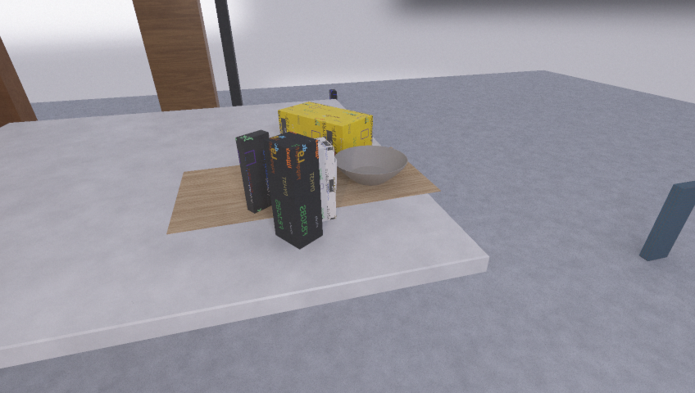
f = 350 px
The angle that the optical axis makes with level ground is 29°.
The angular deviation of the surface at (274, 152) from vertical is 0°.
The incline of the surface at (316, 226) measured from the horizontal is 90°.
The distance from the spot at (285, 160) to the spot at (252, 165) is 12.4 cm.
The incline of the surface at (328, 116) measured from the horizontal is 0°.
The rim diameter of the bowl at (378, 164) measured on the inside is 13.3 cm.
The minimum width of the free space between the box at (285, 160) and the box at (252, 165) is 7.0 cm.
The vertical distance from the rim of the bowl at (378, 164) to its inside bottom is 3.2 cm.
